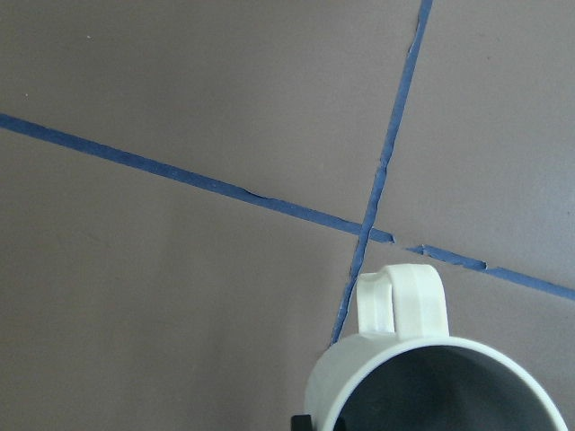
1. Camera-to-point at [110, 233] range in centimeters? Reply in plain English.
31.7 centimetres or so.
2. In this picture, how far from the camera is the point at [340, 131] in centimeters? Reply in plain English.
About 35.4 centimetres.
3. The point at [313, 63] and the point at [331, 102]: distance in centimeters? Reply in plain English.
3.6 centimetres
4. Determine the distance from the point at [164, 401] to the point at [243, 18]. I need it in centimeters. Reply in plain English.
Around 31.0 centimetres, point to point.
5. distance camera the point at [313, 63]
I need it in centimeters. Reply in plain English.
Roughly 34.6 centimetres.
6. If I'm looking through this camera, how far away is the point at [243, 18] in centimeters? Reply in plain English.
33.3 centimetres.
7. Give the 3D distance separating the point at [395, 255] and the point at [340, 131]. I need it in centimeters. Reply in plain English.
Roughly 11.8 centimetres in a straight line.
8. distance camera the point at [395, 255]
I need it in centimeters. Reply in plain English.
Approximately 36.7 centimetres.
